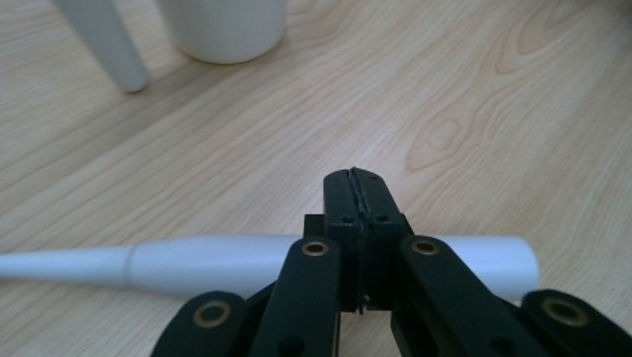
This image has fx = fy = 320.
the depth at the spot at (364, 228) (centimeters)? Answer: about 7.9 centimeters
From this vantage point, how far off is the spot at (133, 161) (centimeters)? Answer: about 15.2 centimeters
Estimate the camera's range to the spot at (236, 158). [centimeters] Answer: about 15.7 centimeters
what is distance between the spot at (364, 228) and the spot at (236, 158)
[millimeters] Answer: about 96 millimeters
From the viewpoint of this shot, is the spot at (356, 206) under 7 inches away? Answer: yes
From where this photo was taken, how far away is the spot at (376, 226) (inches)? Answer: about 3.0 inches
